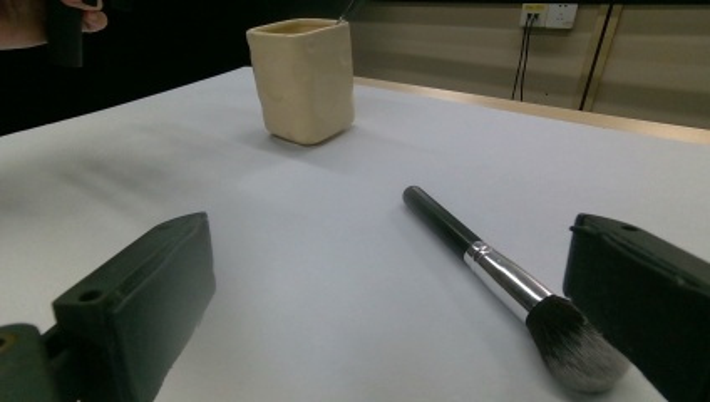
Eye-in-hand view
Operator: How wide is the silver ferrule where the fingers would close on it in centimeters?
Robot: ~1.8 centimeters.
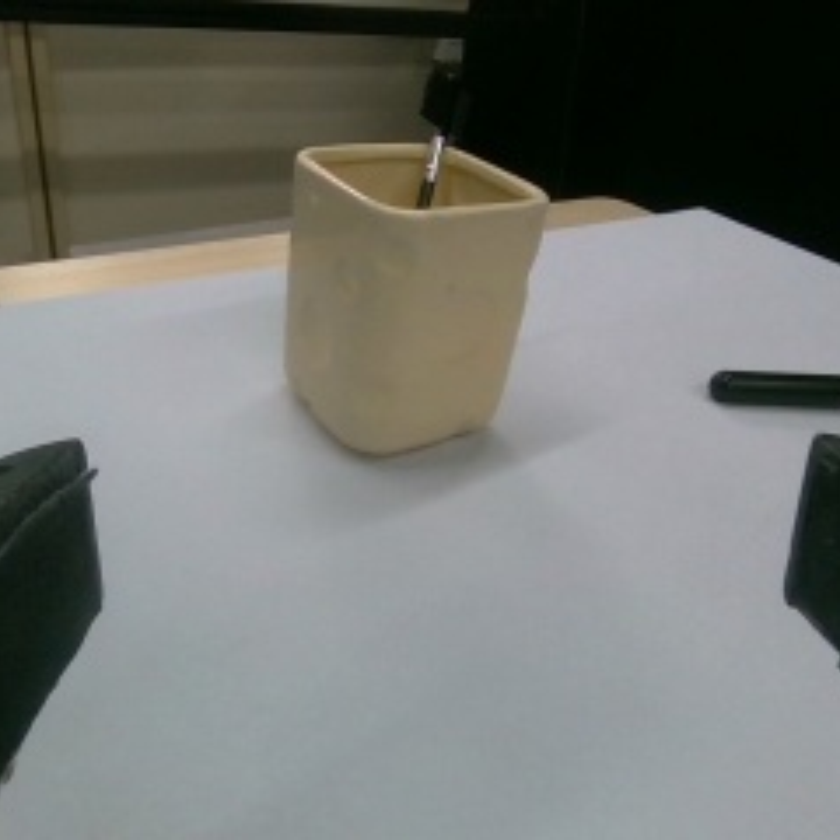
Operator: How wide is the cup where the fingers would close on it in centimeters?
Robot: ~9.6 centimeters.
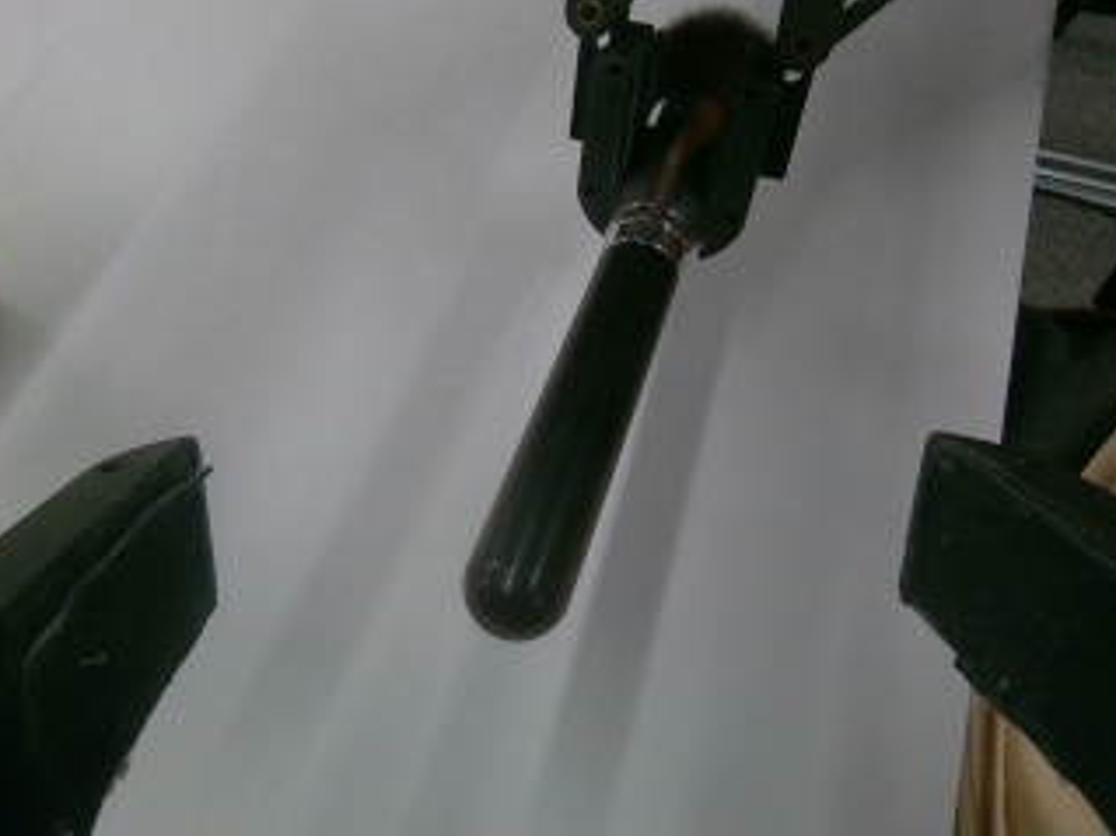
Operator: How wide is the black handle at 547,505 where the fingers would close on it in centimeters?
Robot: ~1.5 centimeters.
